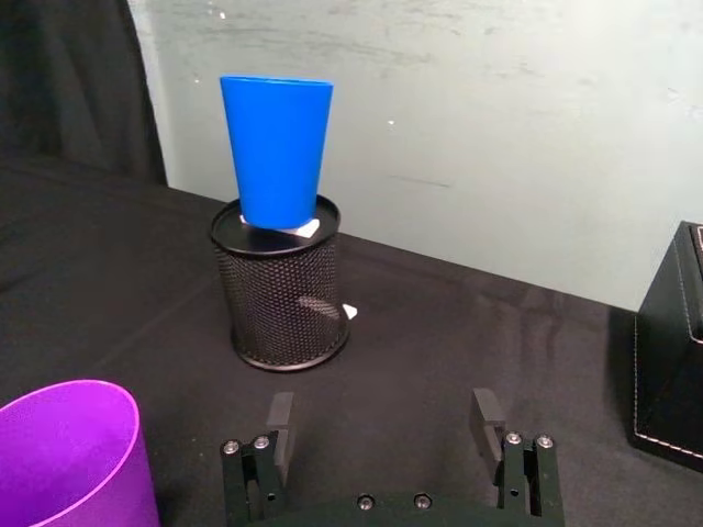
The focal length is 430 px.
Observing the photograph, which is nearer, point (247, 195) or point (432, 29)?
point (247, 195)

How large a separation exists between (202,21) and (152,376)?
70.7 centimetres

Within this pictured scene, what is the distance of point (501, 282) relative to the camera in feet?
1.285

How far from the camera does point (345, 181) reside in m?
0.789

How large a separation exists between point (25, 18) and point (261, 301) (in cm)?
76.2

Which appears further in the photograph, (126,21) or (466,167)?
(126,21)

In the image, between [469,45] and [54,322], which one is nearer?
[54,322]

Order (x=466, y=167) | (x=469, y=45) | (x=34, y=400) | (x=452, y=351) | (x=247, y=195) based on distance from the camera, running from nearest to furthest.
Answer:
1. (x=34, y=400)
2. (x=247, y=195)
3. (x=452, y=351)
4. (x=469, y=45)
5. (x=466, y=167)

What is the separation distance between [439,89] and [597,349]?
45.6cm

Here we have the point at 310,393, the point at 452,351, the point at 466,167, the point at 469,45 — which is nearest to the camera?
the point at 310,393

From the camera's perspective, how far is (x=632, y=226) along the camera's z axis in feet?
2.005

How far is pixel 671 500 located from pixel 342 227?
0.673m

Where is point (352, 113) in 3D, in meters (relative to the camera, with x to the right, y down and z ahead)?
(0.002, -0.251, 0.718)

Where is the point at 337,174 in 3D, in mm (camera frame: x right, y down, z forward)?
(-24, -164, 788)

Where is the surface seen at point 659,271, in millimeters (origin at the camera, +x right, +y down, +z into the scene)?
(230, 6, 319)

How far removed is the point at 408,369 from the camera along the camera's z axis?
11.78 inches

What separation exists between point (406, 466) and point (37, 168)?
0.666 meters

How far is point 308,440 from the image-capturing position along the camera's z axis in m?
0.250

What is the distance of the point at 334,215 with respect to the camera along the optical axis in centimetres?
27.7

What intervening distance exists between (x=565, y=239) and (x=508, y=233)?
3.33 inches

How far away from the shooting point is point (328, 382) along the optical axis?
28.8cm

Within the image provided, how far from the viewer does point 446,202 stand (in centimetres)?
71.8

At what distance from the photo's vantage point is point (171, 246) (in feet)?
1.440
